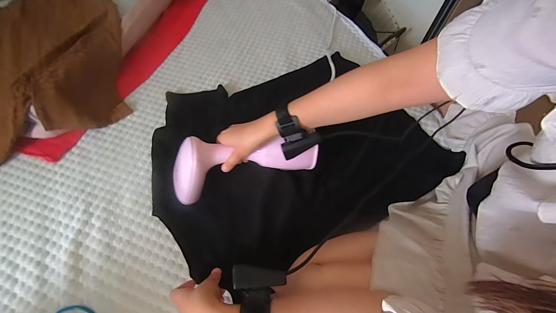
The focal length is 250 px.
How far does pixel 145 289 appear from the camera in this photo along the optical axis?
1.387 ft

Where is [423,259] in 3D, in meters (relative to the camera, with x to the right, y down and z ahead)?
(0.212, 0.150, 0.358)

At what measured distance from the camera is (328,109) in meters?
0.36

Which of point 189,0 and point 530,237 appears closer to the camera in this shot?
point 530,237

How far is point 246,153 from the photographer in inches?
16.74

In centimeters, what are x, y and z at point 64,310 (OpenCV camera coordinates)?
(-35.4, 25.5, 40.6)

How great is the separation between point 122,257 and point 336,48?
29.16 inches

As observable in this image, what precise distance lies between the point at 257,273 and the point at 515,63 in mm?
347

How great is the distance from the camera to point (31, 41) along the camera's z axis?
0.59 metres

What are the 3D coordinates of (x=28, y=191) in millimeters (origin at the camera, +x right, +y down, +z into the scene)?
(-515, 72, 506)

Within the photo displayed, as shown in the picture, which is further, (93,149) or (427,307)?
(93,149)

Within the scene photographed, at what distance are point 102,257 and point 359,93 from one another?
523 millimetres

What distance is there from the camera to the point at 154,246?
45.9cm

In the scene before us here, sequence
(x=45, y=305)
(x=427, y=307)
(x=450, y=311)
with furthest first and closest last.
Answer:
(x=45, y=305)
(x=450, y=311)
(x=427, y=307)

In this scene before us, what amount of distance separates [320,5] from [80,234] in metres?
0.91

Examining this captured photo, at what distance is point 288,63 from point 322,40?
0.482ft

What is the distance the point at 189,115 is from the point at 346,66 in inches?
17.63

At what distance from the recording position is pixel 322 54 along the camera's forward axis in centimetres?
71.9

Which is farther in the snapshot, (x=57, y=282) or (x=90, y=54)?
(x=90, y=54)

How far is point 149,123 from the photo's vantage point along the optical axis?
0.60 m

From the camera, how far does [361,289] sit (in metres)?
0.31

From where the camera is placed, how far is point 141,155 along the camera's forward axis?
555mm

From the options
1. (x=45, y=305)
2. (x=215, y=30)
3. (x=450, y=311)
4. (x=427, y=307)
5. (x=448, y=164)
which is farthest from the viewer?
(x=215, y=30)
